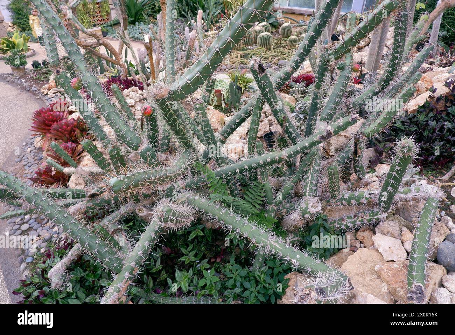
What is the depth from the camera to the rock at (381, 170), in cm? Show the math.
Edges: (374, 168), (389, 168)
Physical size across the view: about 16.3 cm
Size in pixels = 389 - 374 = 15 px
Focal length: about 290 px
Depth = focal length * physical size / size in pixels = 290 * 16.3 / 15 = 315.1 cm
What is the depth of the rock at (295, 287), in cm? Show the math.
Edges: (277, 302), (316, 302)
Physical size across the view: about 29.2 cm
Size in pixels = 316 - 277 = 39 px
Depth = focal length * physical size / size in pixels = 290 * 29.2 / 39 = 217.1 cm
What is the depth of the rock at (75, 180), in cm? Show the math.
Edges: (67, 183), (85, 183)
Physical size across the view: about 20.9 cm
Size in pixels = 85 - 67 = 18 px
Depth = focal length * physical size / size in pixels = 290 * 20.9 / 18 = 336.7 cm
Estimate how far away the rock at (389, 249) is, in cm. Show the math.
Edges: (379, 233), (398, 261)
Physical size across the view: about 27.5 cm
Size in pixels = sqrt((398 - 379)^2 + (261 - 233)^2) = 34 px
Depth = focal length * physical size / size in pixels = 290 * 27.5 / 34 = 234.6 cm
